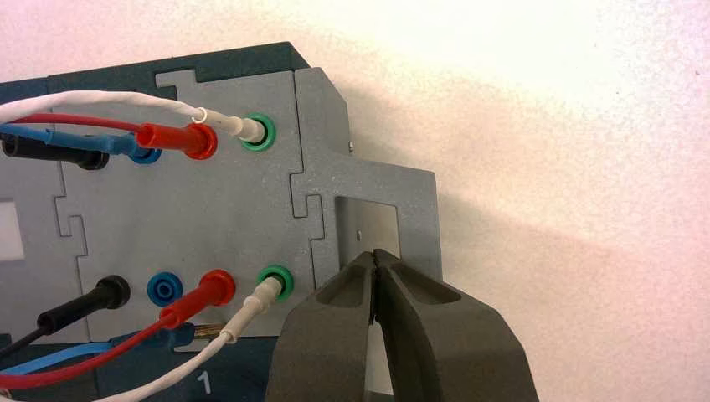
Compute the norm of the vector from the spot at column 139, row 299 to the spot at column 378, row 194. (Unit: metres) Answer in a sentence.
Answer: Going straight from the spot at column 139, row 299 to the spot at column 378, row 194 covers 0.098 m.
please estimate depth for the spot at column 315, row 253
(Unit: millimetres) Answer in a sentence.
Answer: The spot at column 315, row 253 appears at a camera distance of 119 mm.
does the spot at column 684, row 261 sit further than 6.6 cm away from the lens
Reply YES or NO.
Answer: YES
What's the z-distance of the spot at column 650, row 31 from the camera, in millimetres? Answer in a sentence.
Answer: Looking through the camera, the spot at column 650, row 31 is about 139 mm away.
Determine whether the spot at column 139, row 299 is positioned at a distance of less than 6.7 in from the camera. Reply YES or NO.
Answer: YES
